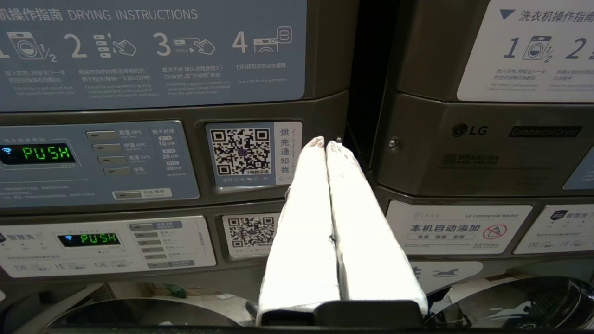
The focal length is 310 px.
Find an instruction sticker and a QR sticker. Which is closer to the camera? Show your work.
Instruction sticker: pixel (438, 230), depth ≈ 43.1 cm
QR sticker: pixel (240, 144), depth ≈ 32.7 cm
Comparison: 32.7 < 43.1
Closer to the camera: QR sticker
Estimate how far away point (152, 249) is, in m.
0.409
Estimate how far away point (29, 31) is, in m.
0.237
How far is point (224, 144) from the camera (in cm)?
32.4
